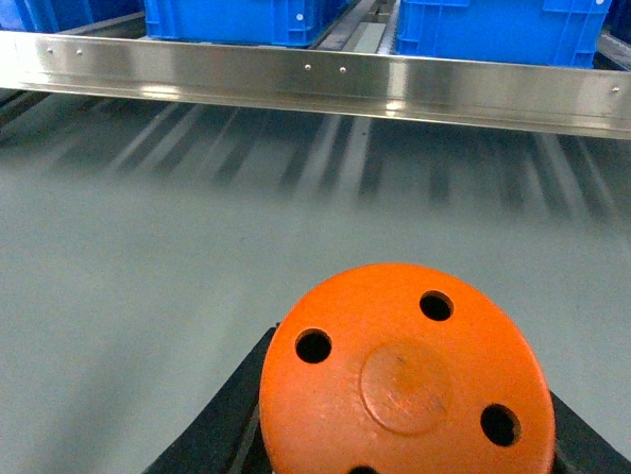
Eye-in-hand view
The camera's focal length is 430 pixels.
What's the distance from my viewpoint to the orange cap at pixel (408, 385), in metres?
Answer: 0.07 m
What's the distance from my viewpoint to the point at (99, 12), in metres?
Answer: 0.87 m
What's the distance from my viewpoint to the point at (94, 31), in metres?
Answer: 0.79 m
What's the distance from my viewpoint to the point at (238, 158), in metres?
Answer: 1.12 m
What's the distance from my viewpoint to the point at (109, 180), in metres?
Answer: 1.07 m
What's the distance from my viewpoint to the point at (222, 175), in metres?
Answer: 1.07 m
